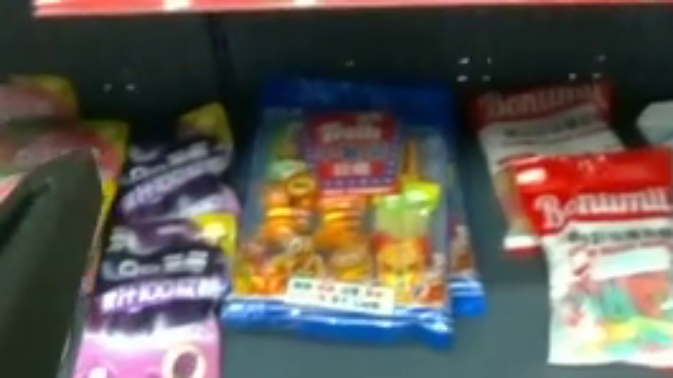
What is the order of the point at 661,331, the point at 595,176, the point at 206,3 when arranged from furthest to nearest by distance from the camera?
the point at 595,176 → the point at 661,331 → the point at 206,3

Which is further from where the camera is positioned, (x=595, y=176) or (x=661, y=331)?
(x=595, y=176)

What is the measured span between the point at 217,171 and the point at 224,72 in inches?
3.38

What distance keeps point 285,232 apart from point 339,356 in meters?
0.09

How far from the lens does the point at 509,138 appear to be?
0.65 meters

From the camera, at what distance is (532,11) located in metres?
0.64

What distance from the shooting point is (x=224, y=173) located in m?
0.64

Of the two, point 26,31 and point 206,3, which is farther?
point 26,31

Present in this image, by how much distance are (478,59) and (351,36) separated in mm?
104

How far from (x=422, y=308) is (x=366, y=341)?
47mm

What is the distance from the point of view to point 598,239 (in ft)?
1.90

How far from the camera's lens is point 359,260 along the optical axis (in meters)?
0.57

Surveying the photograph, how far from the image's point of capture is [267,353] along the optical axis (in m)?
0.56

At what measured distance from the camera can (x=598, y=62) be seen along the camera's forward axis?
677mm

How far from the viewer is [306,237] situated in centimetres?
58.0

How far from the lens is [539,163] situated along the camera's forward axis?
618 millimetres

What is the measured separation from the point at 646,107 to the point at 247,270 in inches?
14.49

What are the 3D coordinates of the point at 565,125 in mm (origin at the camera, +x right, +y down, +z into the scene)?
(178, -49, 653)

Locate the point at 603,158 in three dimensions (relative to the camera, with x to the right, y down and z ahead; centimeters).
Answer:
(19.7, -2.2, 61.6)

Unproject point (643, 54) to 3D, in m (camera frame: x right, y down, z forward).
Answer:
(0.246, -0.107, 0.671)

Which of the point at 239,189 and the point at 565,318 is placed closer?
the point at 565,318

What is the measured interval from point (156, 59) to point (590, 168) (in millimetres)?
341

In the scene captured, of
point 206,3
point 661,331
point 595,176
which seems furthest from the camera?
point 595,176
